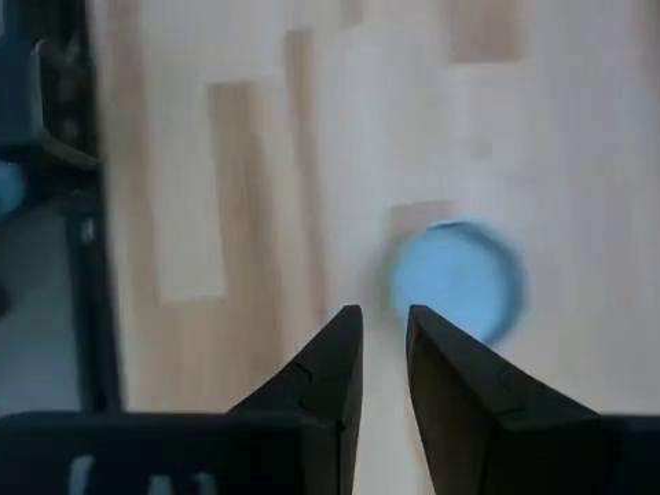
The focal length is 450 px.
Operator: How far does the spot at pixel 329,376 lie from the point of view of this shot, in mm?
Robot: 70 mm
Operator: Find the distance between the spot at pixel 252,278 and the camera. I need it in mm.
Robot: 231 mm
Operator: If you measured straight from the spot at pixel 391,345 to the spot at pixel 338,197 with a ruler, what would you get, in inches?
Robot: 3.2 in
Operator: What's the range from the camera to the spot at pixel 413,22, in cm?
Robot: 24.8 cm
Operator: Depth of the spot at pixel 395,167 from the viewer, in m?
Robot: 0.240 m
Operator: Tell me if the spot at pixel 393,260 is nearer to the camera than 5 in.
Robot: no
